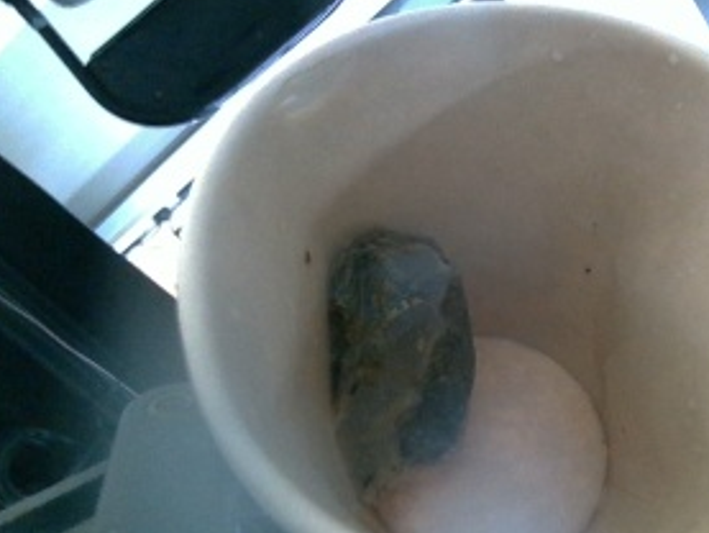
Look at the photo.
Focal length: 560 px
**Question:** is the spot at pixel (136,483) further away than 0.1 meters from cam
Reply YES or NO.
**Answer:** NO

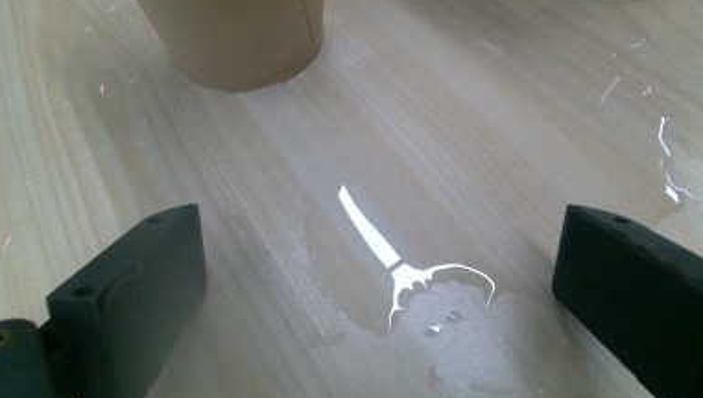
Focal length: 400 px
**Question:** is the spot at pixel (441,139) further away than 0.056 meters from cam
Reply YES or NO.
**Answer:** YES

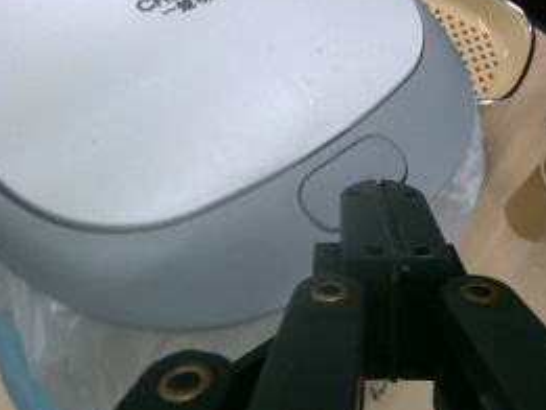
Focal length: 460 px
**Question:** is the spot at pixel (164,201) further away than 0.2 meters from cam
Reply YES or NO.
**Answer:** NO

